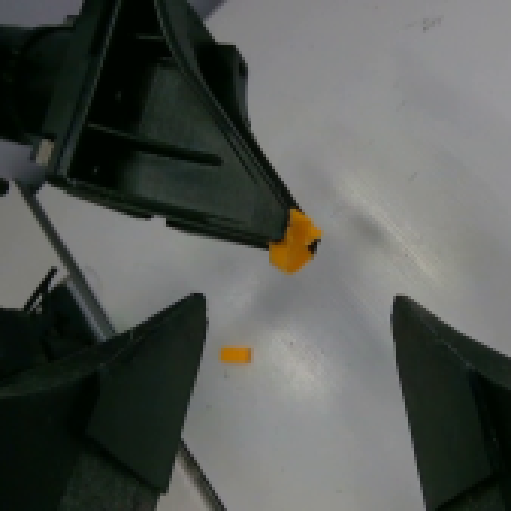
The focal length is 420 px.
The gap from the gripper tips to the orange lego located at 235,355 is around 33.0 centimetres.
